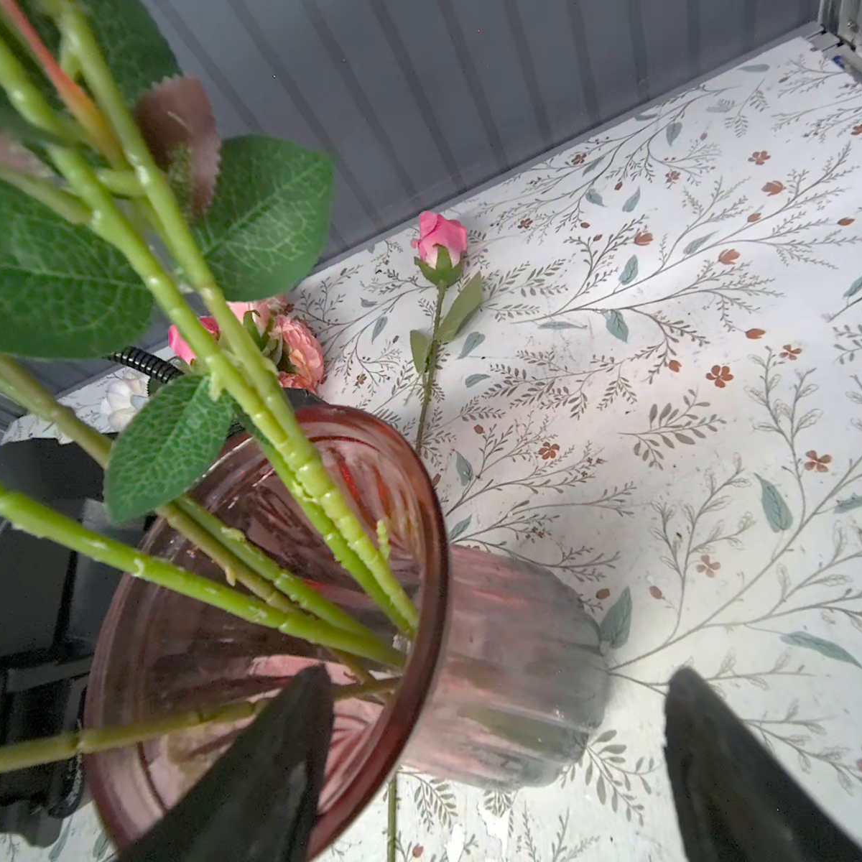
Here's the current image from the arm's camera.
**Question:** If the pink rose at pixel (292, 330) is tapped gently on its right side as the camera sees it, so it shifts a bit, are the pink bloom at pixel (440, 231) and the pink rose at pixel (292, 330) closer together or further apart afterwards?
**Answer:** further apart

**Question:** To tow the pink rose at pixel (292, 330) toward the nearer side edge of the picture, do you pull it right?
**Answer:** no

